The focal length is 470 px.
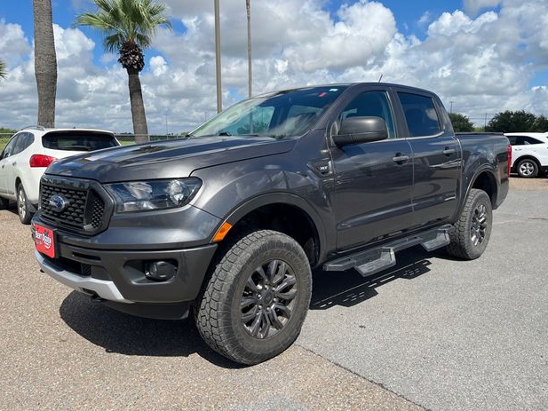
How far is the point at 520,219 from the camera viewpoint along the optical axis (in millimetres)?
8387

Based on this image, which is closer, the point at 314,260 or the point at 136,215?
the point at 136,215

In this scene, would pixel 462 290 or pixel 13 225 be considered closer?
pixel 462 290

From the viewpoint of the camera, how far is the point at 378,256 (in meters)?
3.80

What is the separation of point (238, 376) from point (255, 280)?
0.58 meters

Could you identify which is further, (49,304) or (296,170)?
(49,304)

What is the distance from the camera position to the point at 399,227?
4.12 meters

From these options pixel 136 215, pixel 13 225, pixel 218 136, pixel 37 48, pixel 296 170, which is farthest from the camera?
pixel 37 48

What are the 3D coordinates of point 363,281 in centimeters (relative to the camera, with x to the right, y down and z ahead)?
(89, 75, 461)

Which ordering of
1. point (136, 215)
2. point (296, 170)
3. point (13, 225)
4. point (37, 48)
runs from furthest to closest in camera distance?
point (37, 48) → point (13, 225) → point (296, 170) → point (136, 215)

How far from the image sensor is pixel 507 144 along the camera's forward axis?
5.90 meters

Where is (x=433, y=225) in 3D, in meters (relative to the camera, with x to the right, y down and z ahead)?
(1.62, 0.20, 4.72)

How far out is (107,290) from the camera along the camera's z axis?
2.66m

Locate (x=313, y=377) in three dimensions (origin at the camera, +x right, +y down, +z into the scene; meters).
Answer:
(0.24, 1.03, 2.78)

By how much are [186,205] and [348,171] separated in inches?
54.3

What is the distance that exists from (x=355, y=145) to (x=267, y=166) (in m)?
0.93

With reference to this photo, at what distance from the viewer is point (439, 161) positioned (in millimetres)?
4541

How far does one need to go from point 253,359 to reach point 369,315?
1226mm

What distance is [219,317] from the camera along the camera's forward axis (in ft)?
8.85

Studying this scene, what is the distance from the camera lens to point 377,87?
13.7ft

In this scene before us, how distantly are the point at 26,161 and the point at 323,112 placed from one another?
5.75 meters

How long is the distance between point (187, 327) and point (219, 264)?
3.52 feet

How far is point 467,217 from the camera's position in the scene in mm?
5154
